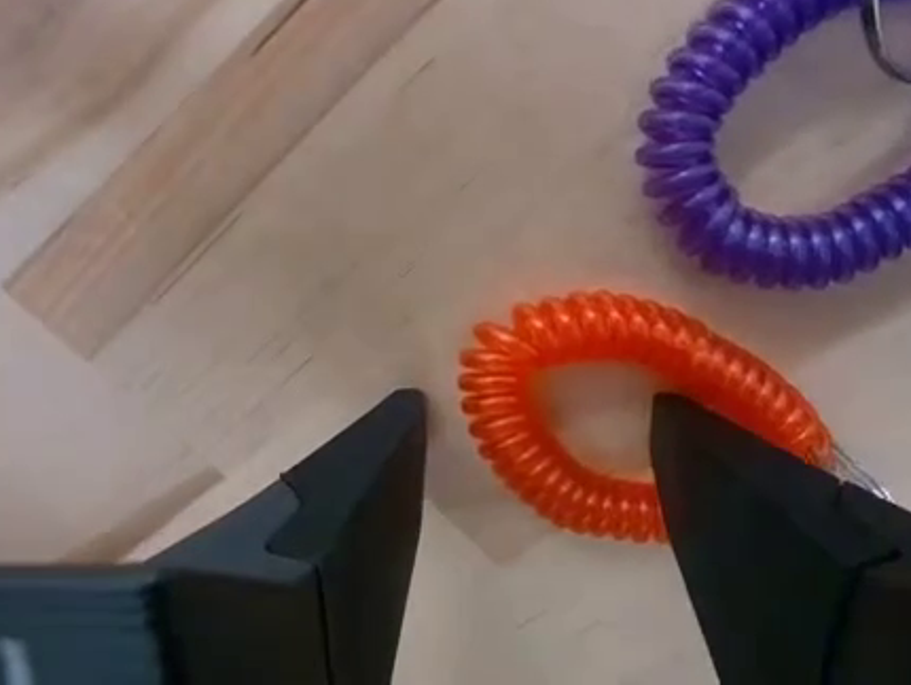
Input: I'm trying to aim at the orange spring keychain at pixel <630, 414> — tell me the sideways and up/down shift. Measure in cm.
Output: 1.3 cm to the right; 0.2 cm up
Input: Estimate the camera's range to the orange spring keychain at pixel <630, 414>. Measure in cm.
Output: 11.0 cm
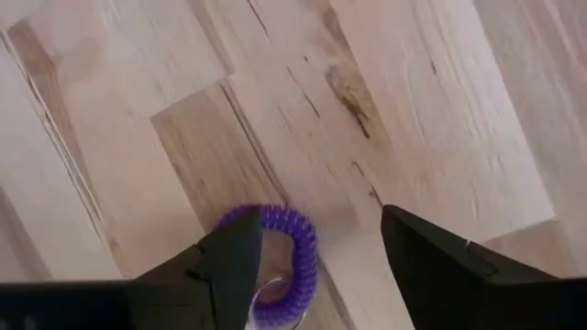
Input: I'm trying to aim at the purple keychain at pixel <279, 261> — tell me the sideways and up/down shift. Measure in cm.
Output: 1.9 cm to the left; 2.9 cm down
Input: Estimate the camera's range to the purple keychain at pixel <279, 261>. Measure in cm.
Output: 13.0 cm
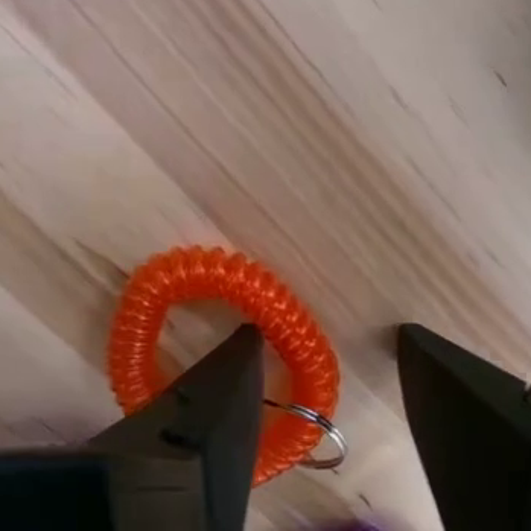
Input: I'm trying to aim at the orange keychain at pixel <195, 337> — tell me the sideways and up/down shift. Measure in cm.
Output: 3.1 cm to the left; 0.3 cm up
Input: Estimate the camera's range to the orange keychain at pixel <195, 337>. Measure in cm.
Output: 10.5 cm
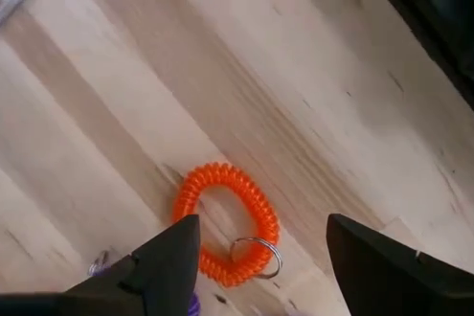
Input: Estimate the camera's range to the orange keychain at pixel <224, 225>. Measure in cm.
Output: 15.5 cm
